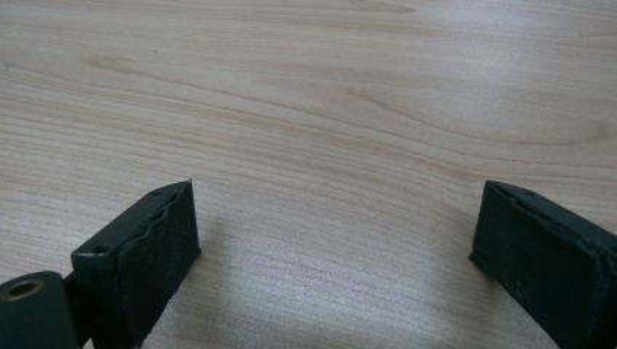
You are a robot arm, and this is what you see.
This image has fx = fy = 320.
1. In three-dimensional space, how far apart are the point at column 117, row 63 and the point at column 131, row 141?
Around 4.6 cm.
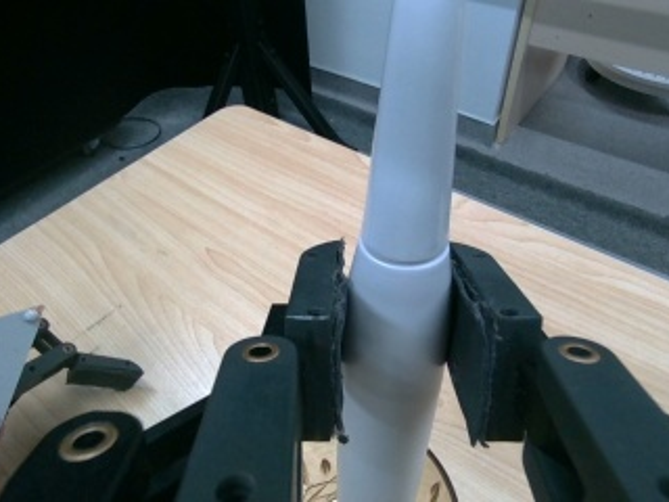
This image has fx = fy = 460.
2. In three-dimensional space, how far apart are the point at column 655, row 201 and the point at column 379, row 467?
Around 138.9 cm.
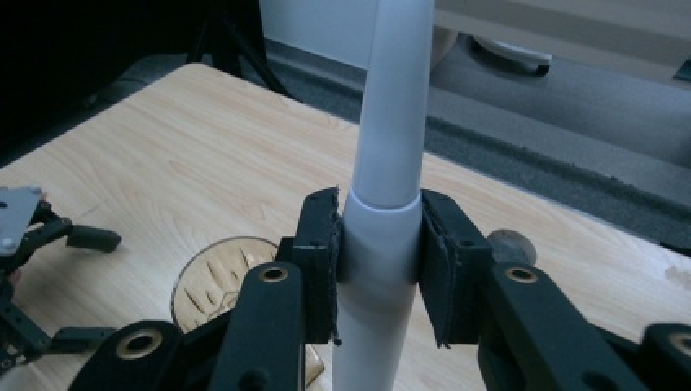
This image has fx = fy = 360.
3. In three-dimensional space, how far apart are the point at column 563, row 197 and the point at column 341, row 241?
Around 130.0 cm.
